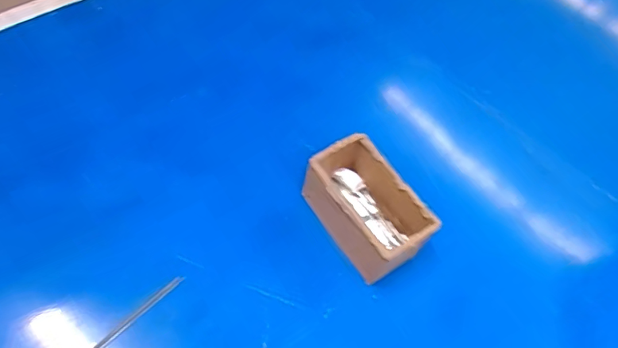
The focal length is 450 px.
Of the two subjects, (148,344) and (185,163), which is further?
(185,163)

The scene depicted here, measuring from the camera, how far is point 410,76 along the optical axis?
2.557 meters

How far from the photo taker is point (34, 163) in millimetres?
1931

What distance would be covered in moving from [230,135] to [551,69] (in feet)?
5.518

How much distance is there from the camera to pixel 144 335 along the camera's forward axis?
1.490 m

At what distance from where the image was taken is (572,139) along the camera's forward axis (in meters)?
2.330

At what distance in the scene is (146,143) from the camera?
2.093 m

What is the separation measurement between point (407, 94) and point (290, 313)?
4.882ft

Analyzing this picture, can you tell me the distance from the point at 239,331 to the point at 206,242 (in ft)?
2.632

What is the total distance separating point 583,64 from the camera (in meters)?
2.262

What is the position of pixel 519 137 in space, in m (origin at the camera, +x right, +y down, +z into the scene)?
(1.128, -0.195, 2.434)

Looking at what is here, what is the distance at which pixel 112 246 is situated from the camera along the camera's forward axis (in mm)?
2081

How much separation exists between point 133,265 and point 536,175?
2107 millimetres

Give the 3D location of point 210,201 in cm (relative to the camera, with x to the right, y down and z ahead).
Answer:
(-50.1, 13.9, 231.3)

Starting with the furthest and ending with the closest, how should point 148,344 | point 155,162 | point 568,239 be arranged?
1. point 568,239
2. point 155,162
3. point 148,344

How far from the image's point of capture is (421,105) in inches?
100.12

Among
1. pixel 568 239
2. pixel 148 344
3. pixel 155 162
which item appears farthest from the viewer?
pixel 568 239

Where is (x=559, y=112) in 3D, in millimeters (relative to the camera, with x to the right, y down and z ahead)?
(1290, -315, 2338)

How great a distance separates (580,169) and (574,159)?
0.059 metres

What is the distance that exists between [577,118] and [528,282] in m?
0.881

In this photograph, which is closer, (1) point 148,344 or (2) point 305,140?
(1) point 148,344

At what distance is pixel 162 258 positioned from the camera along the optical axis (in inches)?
85.84
